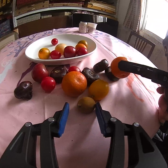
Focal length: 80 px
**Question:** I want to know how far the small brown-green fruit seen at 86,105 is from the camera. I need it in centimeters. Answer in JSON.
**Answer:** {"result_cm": 11.6}

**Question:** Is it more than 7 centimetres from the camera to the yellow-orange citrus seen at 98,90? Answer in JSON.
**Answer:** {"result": true}

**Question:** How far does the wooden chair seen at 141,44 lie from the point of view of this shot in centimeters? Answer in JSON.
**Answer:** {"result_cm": 67.6}

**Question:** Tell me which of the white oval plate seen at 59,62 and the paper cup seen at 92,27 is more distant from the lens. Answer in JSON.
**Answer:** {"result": "paper cup"}

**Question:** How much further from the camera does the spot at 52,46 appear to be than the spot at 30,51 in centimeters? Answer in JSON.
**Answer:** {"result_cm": 6.5}

